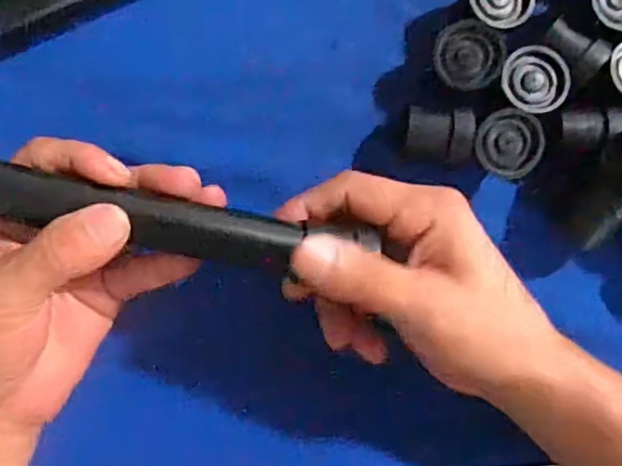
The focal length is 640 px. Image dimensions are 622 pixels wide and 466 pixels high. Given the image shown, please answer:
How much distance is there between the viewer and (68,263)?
243 millimetres

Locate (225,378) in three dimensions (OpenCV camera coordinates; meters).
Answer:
(-0.046, 0.077, 0.342)

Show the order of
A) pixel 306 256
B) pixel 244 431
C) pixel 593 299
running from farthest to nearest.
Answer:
pixel 593 299 > pixel 244 431 > pixel 306 256

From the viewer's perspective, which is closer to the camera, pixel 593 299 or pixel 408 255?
pixel 408 255

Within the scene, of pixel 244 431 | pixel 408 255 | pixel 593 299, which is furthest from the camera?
pixel 593 299

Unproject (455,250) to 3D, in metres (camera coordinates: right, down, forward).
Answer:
(0.060, 0.007, 0.276)

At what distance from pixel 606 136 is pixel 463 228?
11.2cm

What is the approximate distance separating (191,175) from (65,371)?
0.110 m

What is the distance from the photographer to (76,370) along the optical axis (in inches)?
11.70

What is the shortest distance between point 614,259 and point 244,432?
220mm

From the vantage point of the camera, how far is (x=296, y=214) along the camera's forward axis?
0.968 ft

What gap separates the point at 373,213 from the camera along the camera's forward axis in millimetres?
288

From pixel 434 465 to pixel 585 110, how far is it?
0.200 metres

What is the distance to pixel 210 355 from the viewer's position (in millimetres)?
341

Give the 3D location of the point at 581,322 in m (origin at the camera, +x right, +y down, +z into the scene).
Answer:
(0.153, 0.051, 0.379)

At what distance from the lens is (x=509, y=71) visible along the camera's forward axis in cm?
33.9

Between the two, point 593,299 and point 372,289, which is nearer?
point 372,289

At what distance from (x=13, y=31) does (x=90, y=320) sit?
0.160 m

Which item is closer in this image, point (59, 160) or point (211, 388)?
point (59, 160)

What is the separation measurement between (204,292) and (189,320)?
1.7 cm

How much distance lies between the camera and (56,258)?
0.791 ft

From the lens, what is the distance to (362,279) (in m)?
0.260

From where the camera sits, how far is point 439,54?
1.103ft
